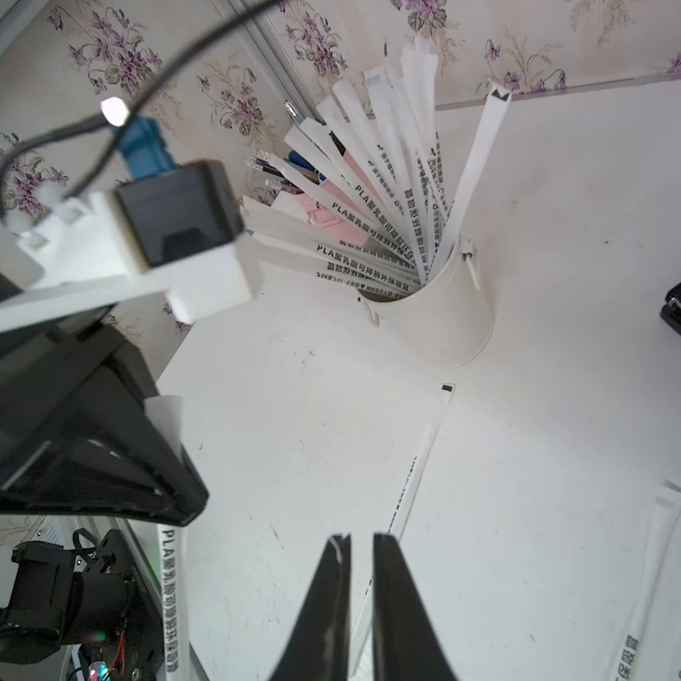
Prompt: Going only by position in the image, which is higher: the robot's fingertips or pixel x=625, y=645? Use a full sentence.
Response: In the image, the robot's fingertips appear higher than pixel x=625, y=645.

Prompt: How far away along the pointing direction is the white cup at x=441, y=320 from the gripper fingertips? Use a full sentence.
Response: The forward offset of the white cup at x=441, y=320 from the gripper's fingertips along the tool axis is 8.9 in.

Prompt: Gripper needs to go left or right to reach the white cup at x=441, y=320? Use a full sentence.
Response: To line up with the white cup at x=441, y=320, the gripper must shift right.

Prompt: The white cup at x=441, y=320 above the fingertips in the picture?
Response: Yes.

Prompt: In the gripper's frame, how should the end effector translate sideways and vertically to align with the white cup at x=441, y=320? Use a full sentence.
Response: The in-plane displacement from the gripper axis to the white cup at x=441, y=320 amounts to 2.8 in to the right and 1.6 in down.

